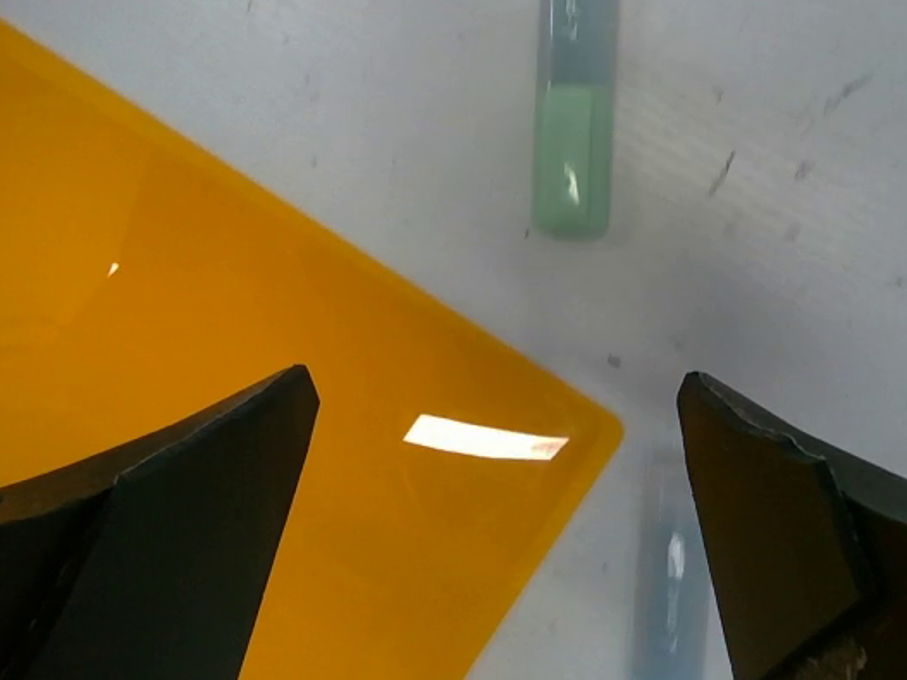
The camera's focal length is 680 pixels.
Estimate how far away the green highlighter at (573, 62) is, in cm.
21.5
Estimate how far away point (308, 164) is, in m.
0.24
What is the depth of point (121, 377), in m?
0.27
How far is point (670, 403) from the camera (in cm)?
22.3
